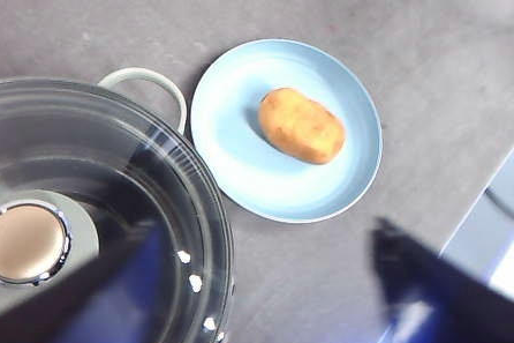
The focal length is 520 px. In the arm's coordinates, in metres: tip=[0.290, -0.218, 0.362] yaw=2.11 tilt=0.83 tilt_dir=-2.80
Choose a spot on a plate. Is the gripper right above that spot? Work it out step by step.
Plate: pixel (282, 187)
Going straight down, the gripper lands at: (188, 328)
Offset right in the picture: about 0.094 m
Offset up in the picture: about 0.142 m
Picture right, in the arm's axes = (cos(yaw), sin(yaw)) = (cos(2.11), sin(2.11)) = (-0.513, 0.858)
Picture up, in the arm's axes = (-sin(yaw), cos(yaw)) = (-0.858, -0.513)
Move = offset right * picture right + offset up * picture up = 0.094 * (-0.513, 0.858) + 0.142 * (-0.858, -0.513) = (-0.170, 0.008) m
New position = tip + move = (0.290, -0.218) + (-0.170, 0.008) = (0.120, -0.210) m
Length of the move = sqrt((-0.170)^2 + 0.008^2) = 0.170 m
Lined up (within 0.02 m)? 0.170 >= 0.02, so no
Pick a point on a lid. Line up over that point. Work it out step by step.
Lid: pixel (21, 178)
Going straight down, the gripper lands at: (188, 328)
Offset right in the picture: about -0.124 m
Offset up in the picture: about 0.101 m
Picture right, in the arm's axes = (cos(yaw), sin(yaw)) = (cos(2.11), sin(2.11)) = (-0.513, 0.858)
Picture up, in the arm's axes = (-sin(yaw), cos(yaw)) = (-0.858, -0.513)
Move = offset right * picture right + offset up * picture up = -0.124 * (-0.513, 0.858) + 0.101 * (-0.858, -0.513) = (-0.023, -0.158) m
New position = tip + move = (0.290, -0.218) + (-0.023, -0.158) = (0.267, -0.376) m
Length of the move = sqrt((-0.023)^2 + (-0.158)^2) = 0.160 m
Already lined up (within 0.02 m)? 0.160 >= 0.02, so no
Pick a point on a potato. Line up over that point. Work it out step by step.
Potato: pixel (295, 122)
Going straight down, the gripper lands at: (188, 328)
Offset right in the picture: about 0.096 m
Offset up in the picture: about 0.191 m
Picture right, in the arm's axes = (cos(yaw), sin(yaw)) = (cos(2.11), sin(2.11)) = (-0.513, 0.858)
Picture up, in the arm's axes = (-sin(yaw), cos(yaw)) = (-0.858, -0.513)
Move = offset right * picture right + offset up * picture up = 0.096 * (-0.513, 0.858) + 0.191 * (-0.858, -0.513) = (-0.213, -0.016) m
New position = tip + move = (0.290, -0.218) + (-0.213, -0.016) = (0.077, -0.234) m
Length of the move = sqrt((-0.213)^2 + (-0.016)^2) = 0.214 m
Already lined up (within 0.02 m)? 0.214 >= 0.02, so no
